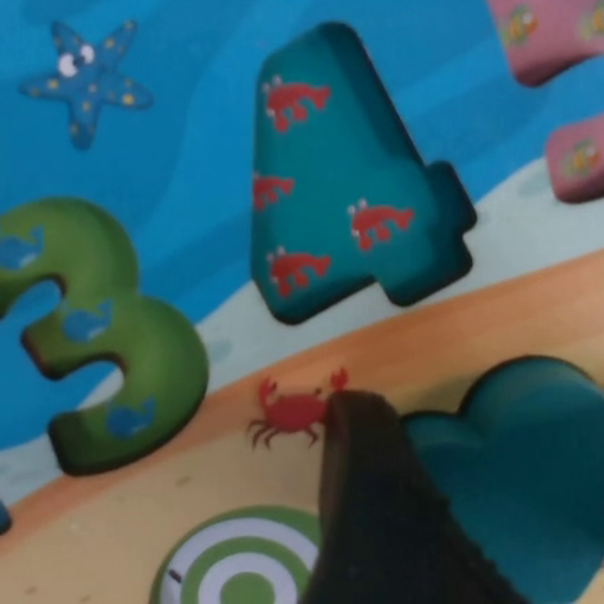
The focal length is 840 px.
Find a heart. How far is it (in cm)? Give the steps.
Position in the image: (533, 457)
Opposite edges: (485, 374), (600, 566)
Size in the image = √((600 - 485)² + (566 - 374)²) = 224 px
Real size ≈ 3.3 cm
Distance from the camera = focal length · real size / size in the image = 840 · 3.3 / 224 = 12.4 cm
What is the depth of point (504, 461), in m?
0.12
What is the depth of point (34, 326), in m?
0.12
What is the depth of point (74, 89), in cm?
11.5
